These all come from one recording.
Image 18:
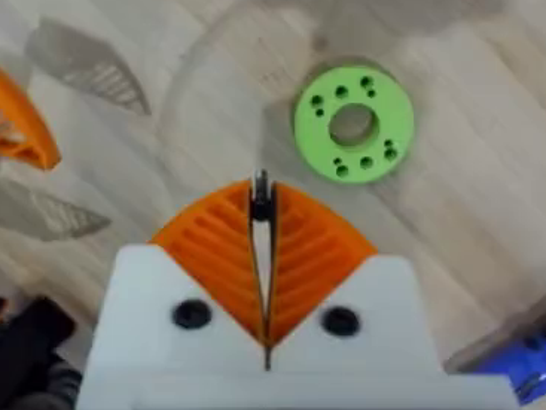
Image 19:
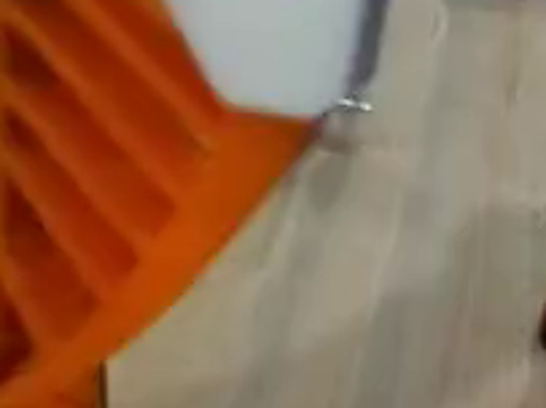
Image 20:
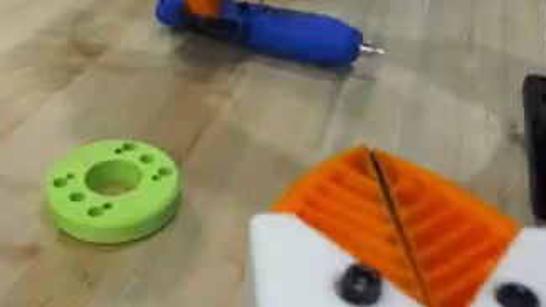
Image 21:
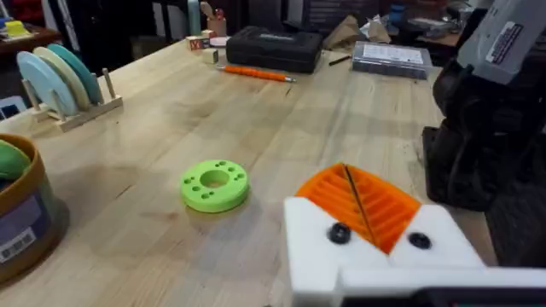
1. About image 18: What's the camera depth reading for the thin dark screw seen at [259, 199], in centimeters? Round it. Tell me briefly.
The depth of the thin dark screw seen at [259, 199] is 19 cm.
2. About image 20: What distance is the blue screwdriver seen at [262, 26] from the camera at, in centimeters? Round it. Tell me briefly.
Along the camera's viewing axis, the blue screwdriver seen at [262, 26] is 56 cm out.
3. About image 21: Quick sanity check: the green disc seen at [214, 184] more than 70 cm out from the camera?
nope
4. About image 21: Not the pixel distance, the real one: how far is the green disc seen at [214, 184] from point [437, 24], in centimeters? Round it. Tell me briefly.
Measured point to point, the green disc seen at [214, 184] and point [437, 24] are 124 cm apart.
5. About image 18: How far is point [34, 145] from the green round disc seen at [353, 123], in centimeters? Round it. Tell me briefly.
The distance separating point [34, 145] and the green round disc seen at [353, 123] is roughly 24 cm.
